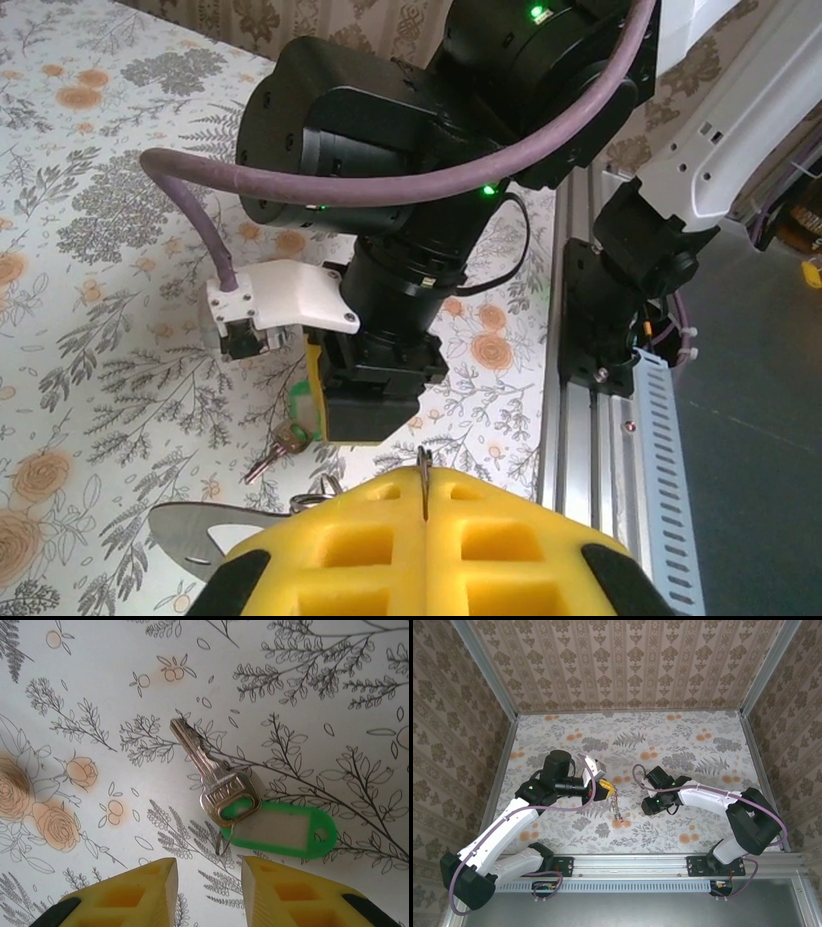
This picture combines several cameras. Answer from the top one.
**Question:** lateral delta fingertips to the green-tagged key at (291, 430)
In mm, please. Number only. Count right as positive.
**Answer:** -90

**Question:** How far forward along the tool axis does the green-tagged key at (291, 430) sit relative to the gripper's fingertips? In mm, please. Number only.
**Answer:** 212

